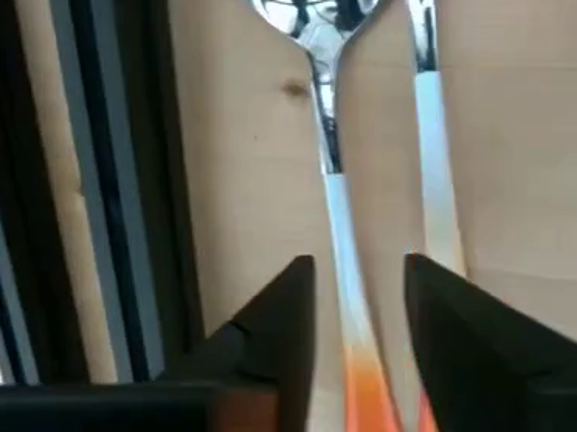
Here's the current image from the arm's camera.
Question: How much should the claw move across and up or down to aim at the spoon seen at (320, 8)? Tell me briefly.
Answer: 0.3 inches left and 2.1 inches up to line up with the spoon seen at (320, 8).

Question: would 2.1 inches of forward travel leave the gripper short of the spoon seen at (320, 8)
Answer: No

